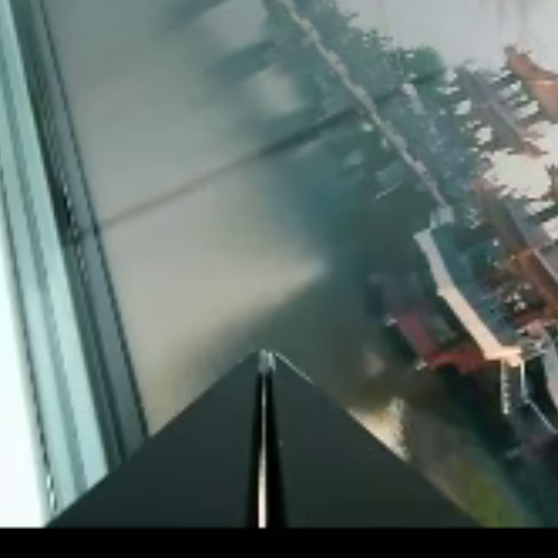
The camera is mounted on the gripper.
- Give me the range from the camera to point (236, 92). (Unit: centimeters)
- Roughly 63.9 cm from the viewpoint.
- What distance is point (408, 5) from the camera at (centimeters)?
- Roughly 63.5 cm from the viewpoint.
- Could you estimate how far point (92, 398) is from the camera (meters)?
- Around 0.514 m.
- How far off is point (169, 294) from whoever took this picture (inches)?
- Estimated at 21.5 in.
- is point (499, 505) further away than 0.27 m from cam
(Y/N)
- Y
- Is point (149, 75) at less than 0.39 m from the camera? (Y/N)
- N
